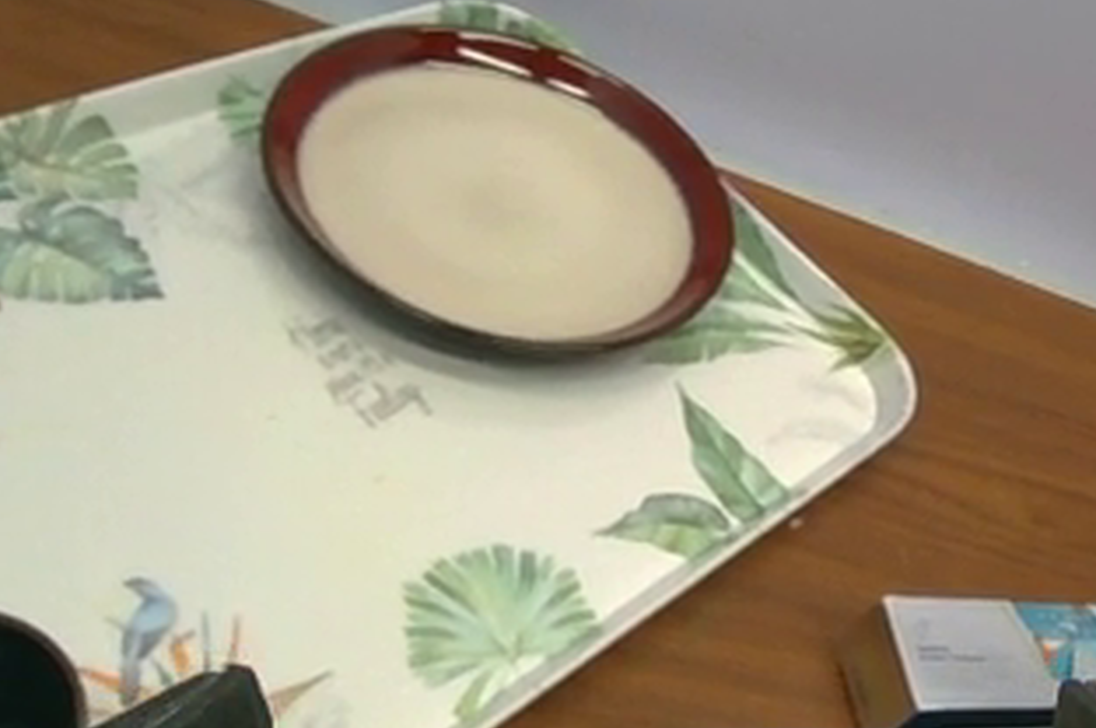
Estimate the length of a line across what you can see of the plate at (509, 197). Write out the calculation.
True size ≈ 20.0 cm
Edges: (265, 151), (733, 238)
Apparent size = √((733 - 265)² + (238 - 151)²) = 476 px
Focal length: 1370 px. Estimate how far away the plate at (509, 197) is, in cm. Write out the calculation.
Depth = focal length · true size / apparent size = 1370 · 20.0 / 476 = 57.6 cm
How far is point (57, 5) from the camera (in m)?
0.591
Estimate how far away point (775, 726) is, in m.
0.496
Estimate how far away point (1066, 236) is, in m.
0.733
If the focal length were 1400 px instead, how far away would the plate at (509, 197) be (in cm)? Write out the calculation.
Depth = focal length · true size / apparent size = 1400 · 20.0 / 476 = 58.8 cm
